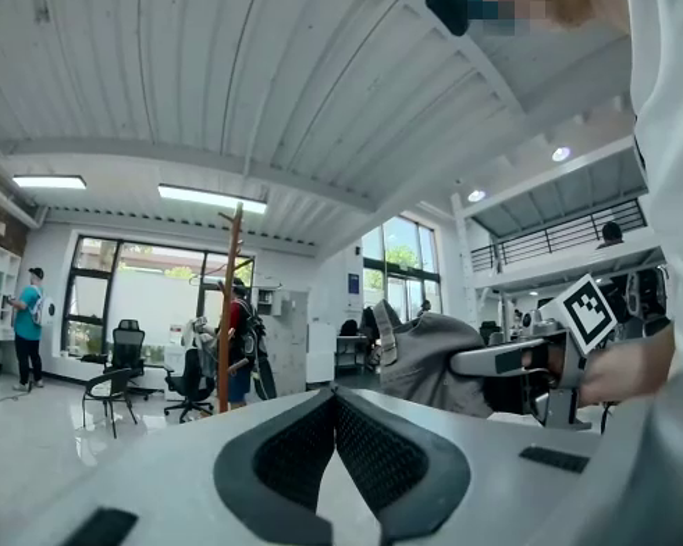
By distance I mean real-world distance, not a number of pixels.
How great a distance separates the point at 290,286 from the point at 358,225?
1766 millimetres

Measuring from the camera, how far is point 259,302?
3.176m

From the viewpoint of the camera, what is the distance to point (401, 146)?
191.4 centimetres

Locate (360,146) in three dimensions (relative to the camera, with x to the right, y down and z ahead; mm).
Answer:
(206, -1258, 1934)

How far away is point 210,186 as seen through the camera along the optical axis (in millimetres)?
2318

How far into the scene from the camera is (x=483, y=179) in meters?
5.321

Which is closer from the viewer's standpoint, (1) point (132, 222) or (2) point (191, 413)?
(2) point (191, 413)

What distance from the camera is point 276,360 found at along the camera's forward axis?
118.00 inches

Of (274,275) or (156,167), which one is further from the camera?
(274,275)

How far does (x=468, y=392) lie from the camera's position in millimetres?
193

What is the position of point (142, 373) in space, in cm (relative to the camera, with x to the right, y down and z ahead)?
(-275.3, 137.7, 201.7)

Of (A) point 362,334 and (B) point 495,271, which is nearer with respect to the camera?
(B) point 495,271

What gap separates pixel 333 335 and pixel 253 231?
236.1 cm

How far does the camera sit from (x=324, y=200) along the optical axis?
2427mm

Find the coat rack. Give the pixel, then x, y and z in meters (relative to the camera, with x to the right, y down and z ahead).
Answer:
(227, 295), at (-0.425, 0.081, 0.717)

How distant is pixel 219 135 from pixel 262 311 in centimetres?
248.9

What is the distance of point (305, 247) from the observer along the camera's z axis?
13.746ft

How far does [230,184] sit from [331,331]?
2.750m
